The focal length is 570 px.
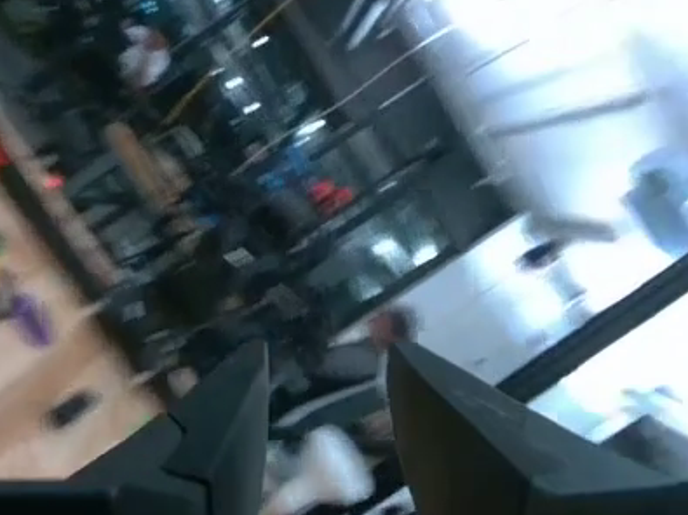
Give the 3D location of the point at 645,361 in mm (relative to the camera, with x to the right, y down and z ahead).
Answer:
(2057, 714, 4107)

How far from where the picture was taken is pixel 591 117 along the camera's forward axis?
12.026 ft

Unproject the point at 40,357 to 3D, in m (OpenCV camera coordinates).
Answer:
(-0.287, 0.095, 0.505)

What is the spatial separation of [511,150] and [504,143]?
0.256 feet

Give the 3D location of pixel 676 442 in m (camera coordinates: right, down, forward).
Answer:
(2.125, 1.196, 3.855)

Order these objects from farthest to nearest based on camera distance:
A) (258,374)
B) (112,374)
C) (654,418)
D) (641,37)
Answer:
(654,418) > (641,37) > (112,374) > (258,374)

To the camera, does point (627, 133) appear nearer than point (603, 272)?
Yes

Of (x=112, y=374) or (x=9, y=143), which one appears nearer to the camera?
(x=112, y=374)

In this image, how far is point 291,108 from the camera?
4466mm

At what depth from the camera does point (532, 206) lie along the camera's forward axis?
4678 millimetres

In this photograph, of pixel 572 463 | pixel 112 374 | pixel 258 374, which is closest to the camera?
pixel 572 463

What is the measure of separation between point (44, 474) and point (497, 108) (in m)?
4.478

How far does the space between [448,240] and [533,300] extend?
840mm

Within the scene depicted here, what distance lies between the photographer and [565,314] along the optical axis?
473.7 centimetres

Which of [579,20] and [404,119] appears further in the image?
[404,119]

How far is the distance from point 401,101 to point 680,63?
2035 mm

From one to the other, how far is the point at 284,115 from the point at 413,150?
1064 mm

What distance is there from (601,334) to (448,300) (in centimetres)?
394.4

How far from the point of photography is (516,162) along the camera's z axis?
4611mm

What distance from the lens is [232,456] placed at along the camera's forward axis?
0.217ft

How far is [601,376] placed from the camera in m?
4.376

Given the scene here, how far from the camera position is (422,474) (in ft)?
0.292

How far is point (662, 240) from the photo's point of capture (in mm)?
3311
